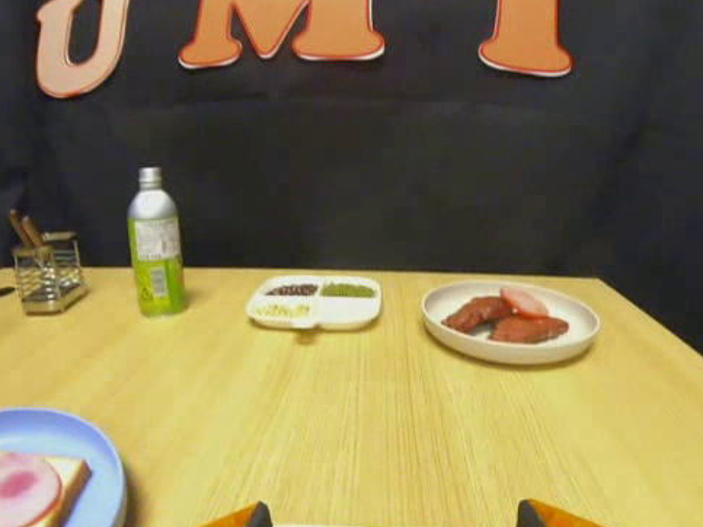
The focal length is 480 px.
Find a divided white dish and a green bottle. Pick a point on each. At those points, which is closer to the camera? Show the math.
Divided white dish: pixel (313, 302), depth ≈ 57.3 cm
Green bottle: pixel (157, 245), depth ≈ 51.2 cm
Compare the depths: 51.2 < 57.3
Closer: green bottle
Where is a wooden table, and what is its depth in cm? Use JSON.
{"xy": [354, 417], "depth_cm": 36.7}
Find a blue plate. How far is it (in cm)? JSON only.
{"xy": [92, 504], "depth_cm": 22.7}
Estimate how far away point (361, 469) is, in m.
0.302
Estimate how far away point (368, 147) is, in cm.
72.8
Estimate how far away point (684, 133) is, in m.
0.647
